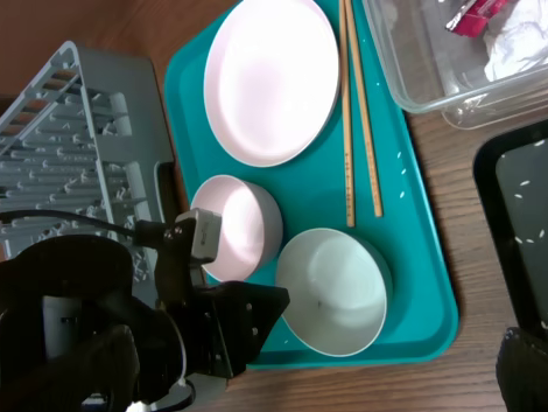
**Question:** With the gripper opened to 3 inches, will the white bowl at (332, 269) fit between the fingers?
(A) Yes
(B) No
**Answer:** B

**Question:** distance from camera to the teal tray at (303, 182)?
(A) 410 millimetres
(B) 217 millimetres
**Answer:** A

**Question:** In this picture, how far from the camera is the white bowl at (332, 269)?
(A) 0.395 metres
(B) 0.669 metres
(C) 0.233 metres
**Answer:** A

